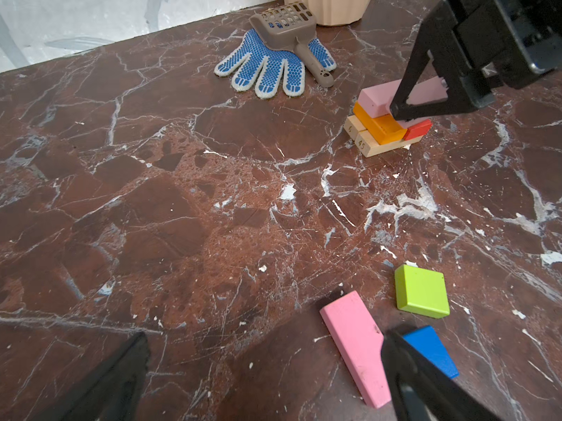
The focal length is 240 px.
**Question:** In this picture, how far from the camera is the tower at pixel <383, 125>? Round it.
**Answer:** 26 cm

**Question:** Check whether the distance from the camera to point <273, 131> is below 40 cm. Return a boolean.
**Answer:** true

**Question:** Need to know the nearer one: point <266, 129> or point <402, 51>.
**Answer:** point <266, 129>

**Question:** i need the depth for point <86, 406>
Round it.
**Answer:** 6 cm

